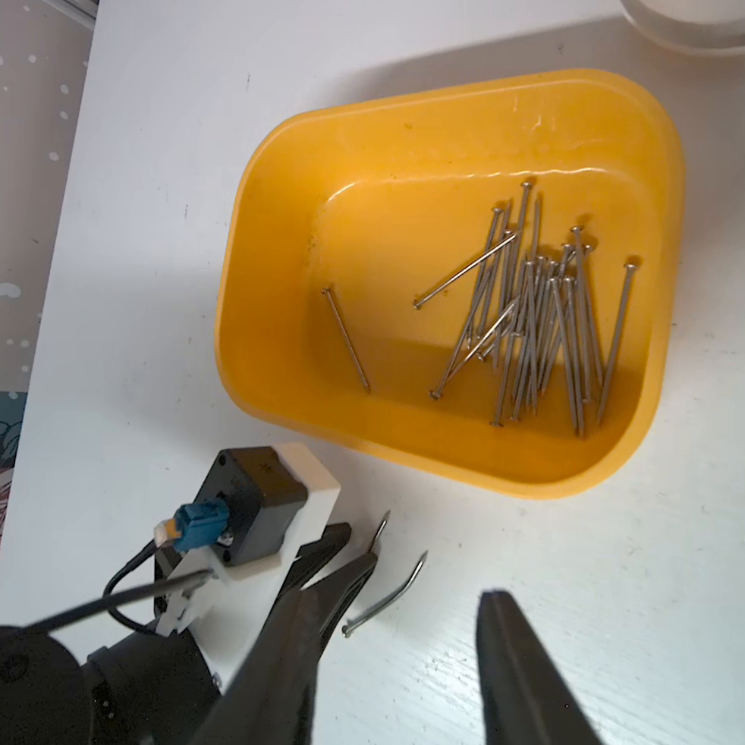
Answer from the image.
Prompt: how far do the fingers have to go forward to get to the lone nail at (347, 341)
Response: Approx. 228 mm.

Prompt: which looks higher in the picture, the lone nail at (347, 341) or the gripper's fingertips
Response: The lone nail at (347, 341) is higher in the picture.

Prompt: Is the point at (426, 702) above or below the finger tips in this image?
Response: The point at (426, 702) appears below the finger tips in the image.

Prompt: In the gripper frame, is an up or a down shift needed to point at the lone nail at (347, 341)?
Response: The gripper should go down.

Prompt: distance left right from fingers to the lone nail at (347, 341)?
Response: 31 mm left, approximately.

